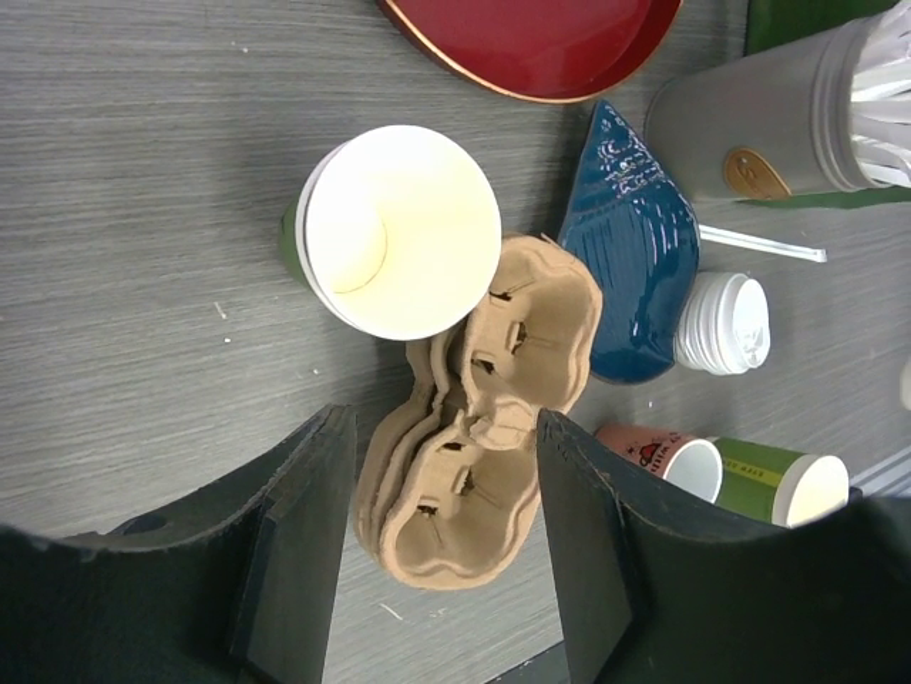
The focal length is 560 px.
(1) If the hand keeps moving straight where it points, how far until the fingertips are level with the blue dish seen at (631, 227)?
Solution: In the gripper's forward direction, the gap from the tips to the blue dish measures 26.4 centimetres.
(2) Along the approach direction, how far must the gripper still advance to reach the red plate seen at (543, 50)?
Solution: The axial distance from the jaws to the red plate is 33.1 centimetres.
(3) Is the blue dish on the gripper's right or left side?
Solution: In the photo, the blue dish is found to the right of the gripper.
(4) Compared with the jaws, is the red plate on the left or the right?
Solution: Relative to my fingers, the red plate is on my right.
